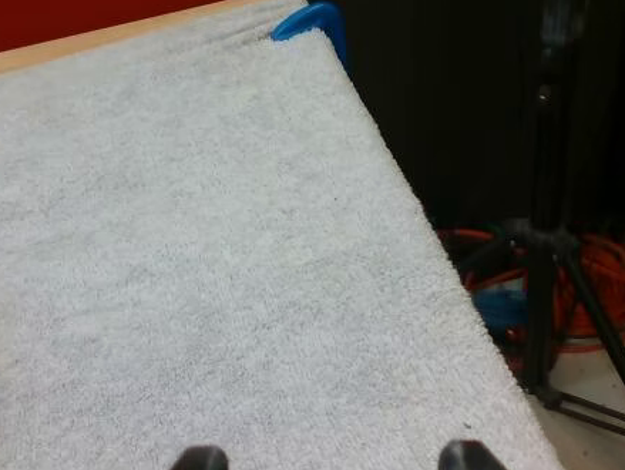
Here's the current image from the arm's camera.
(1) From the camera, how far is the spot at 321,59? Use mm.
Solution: That's 631 mm.
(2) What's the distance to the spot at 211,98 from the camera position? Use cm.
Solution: 60.9 cm, roughly.
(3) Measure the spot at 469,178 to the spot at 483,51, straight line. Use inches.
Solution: The distance is about 8.5 in.
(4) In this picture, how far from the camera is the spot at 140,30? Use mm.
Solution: Somewhere near 694 mm.
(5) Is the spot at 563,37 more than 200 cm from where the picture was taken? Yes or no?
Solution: no
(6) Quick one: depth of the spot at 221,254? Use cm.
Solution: It's about 48.7 cm away.
